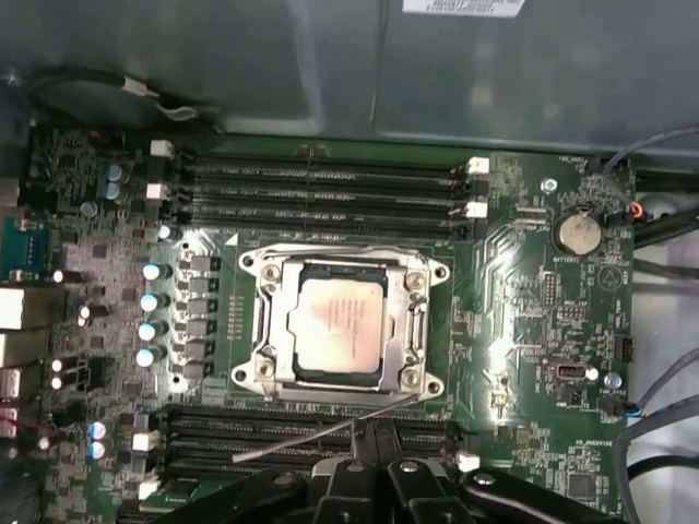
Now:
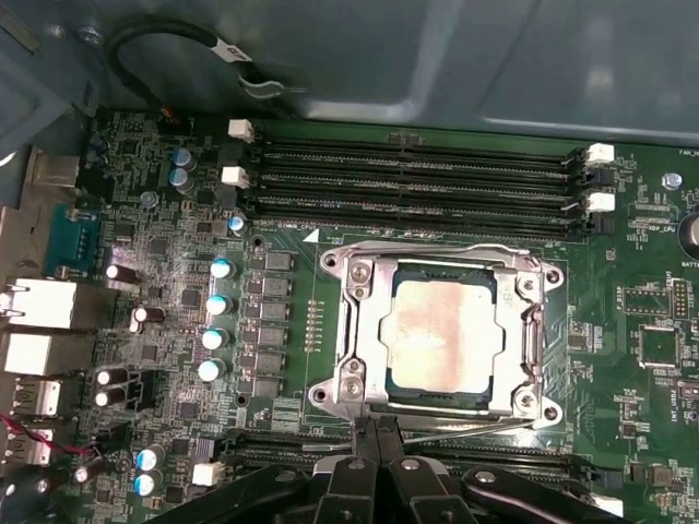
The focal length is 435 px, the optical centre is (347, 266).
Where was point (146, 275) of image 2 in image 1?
[90, 276]
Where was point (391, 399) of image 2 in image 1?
[298, 378]
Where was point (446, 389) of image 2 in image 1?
[343, 369]
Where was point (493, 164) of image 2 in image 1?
[390, 173]
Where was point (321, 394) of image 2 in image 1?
[242, 374]
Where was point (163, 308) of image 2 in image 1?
[106, 304]
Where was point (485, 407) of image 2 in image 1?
[376, 384]
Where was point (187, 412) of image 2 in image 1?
[131, 390]
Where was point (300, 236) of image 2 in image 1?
[222, 240]
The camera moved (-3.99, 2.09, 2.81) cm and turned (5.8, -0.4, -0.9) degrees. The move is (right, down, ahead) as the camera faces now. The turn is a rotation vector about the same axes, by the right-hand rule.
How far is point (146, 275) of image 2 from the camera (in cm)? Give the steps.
Match in image 1: (90, 276)
Lens distortion: small
Without the rotation = (90, 276) rotated by (-5.8, 0.4, 0.9) degrees = (92, 316)
Parallax in x = 92 - 146 = -54 px
Pixels from centre = 92 - 347 = -255 px
Depth = (focal length * move right - pixels from centre * move ahead) / parallax = (435 * (-3.99) - (-255) * 2.81) / (-54) = (-1735.65 - (-716.55)) / (-54) = -1019.1 / (-54) = 18.9 cm
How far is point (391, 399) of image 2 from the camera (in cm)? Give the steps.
Match in image 1: (298, 378)
Lens distortion: small
Without the rotation = (298, 378) rotated by (-5.8, 0.4, 0.9) degrees = (297, 425)
Parallax in x = 297 - 391 = -94 px
Pixels from centre = 297 - 347 = -50 px
Depth = (focal length * move right - pixels from centre * move ahead) / parallax = (435 * (-3.99) - (-50) * 2.81) / (-94) = (-1735.65 - (-140.5)) / (-94) = -1595.15 / (-94) = 17.0 cm
